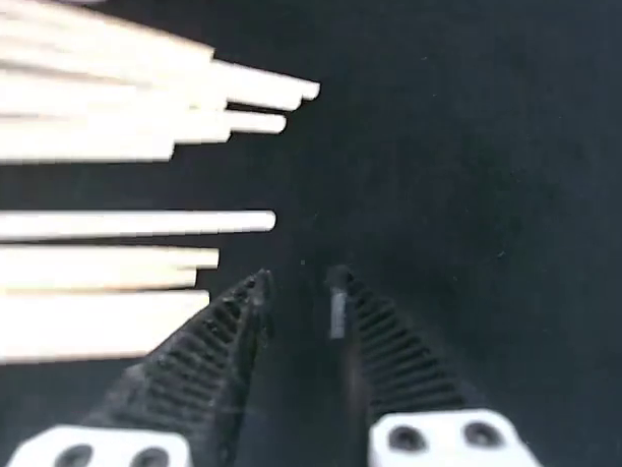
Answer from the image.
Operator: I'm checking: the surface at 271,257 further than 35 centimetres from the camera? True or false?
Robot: false
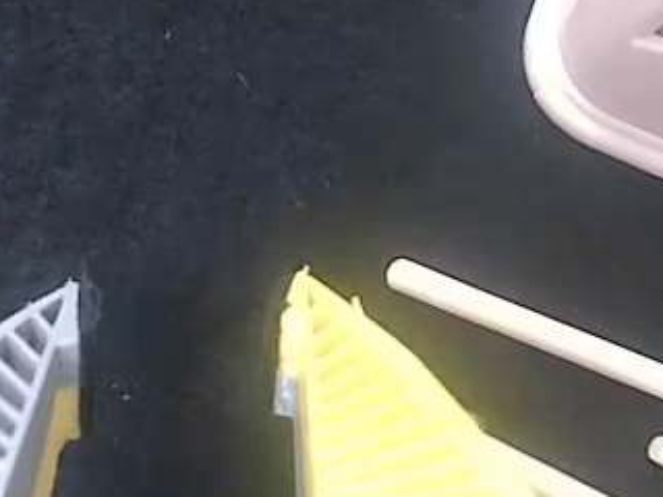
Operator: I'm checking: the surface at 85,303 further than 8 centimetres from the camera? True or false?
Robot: true
